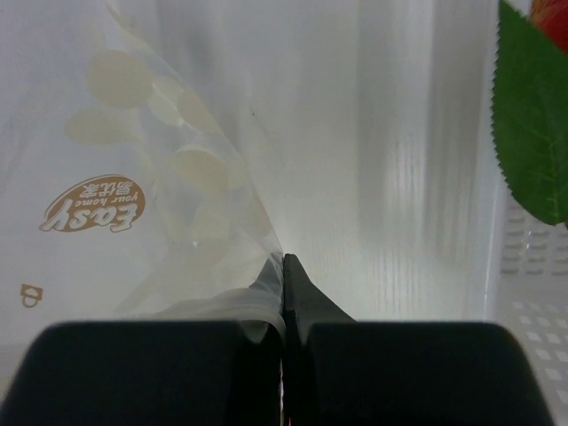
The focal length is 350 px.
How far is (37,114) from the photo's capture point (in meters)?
0.329

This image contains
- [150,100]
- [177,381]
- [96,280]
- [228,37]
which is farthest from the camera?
[96,280]

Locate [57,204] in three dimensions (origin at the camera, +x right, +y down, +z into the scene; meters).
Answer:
(-0.231, -0.012, 0.345)

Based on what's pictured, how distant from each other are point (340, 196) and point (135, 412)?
246 mm

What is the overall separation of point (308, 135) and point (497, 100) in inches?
5.70

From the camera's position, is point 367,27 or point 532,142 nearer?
point 532,142

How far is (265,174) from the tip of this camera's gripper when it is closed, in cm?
13.9

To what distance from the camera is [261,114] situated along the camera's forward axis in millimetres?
266

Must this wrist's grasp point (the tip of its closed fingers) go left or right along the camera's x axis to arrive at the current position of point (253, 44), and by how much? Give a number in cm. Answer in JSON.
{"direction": "left", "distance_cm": 2.3}

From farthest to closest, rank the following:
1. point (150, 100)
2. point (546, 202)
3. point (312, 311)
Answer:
point (150, 100), point (546, 202), point (312, 311)

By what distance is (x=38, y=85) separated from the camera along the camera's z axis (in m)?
0.320

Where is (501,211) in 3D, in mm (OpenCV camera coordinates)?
(150, -4, 241)

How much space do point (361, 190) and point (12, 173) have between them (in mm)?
344

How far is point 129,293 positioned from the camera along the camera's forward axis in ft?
1.129

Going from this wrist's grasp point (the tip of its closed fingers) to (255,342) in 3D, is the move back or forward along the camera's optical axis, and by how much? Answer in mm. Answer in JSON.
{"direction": "back", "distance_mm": 106}

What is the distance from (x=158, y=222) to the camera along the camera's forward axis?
1.054 feet

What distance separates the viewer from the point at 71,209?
342mm

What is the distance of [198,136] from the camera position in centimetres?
28.8

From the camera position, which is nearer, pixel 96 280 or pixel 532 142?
pixel 532 142

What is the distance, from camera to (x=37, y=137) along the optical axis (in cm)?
33.5

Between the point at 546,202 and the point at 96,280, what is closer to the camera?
the point at 546,202

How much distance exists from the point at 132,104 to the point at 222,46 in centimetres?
10.0

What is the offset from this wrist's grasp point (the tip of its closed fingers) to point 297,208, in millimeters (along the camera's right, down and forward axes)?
(10, -26, 128)

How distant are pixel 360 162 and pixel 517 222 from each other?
0.116 metres

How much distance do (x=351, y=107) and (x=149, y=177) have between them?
0.617ft

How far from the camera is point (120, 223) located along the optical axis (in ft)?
1.093

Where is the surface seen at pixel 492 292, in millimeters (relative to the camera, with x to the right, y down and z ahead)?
(153, 57, 257)
